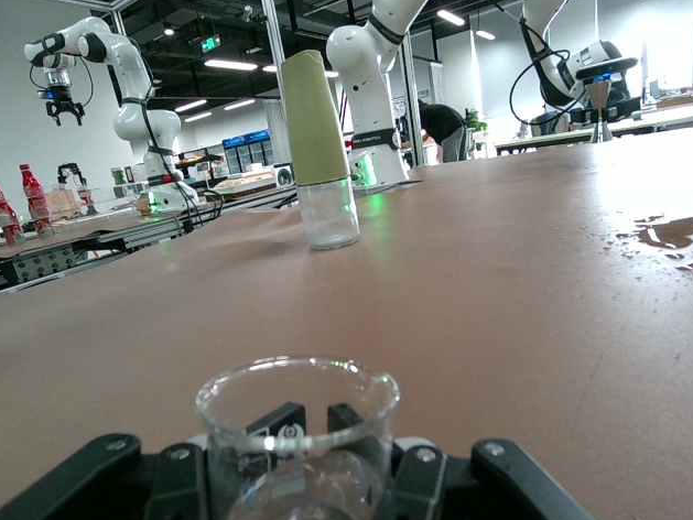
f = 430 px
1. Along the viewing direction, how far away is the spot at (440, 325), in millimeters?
268 mm, roughly.
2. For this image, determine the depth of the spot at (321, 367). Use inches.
The camera is 5.7 in from the spot at (321, 367).
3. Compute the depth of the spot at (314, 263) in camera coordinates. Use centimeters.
That's 47.5 cm.
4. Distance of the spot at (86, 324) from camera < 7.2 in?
No
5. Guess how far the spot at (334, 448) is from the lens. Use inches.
3.9 in.
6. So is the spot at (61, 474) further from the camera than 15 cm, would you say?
No
